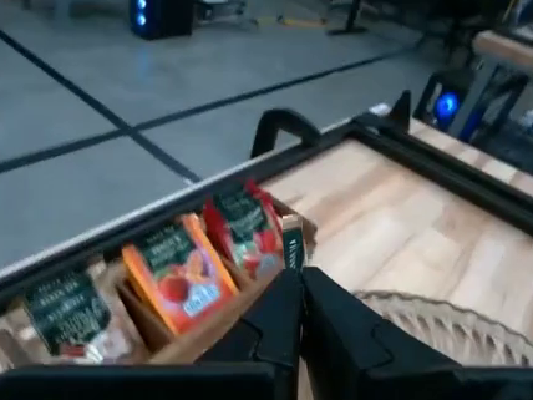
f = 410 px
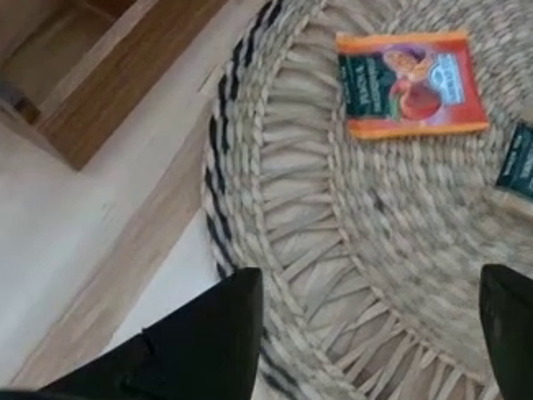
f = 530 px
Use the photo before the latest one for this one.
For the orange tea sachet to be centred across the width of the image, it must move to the right.
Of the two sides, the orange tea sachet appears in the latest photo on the right.
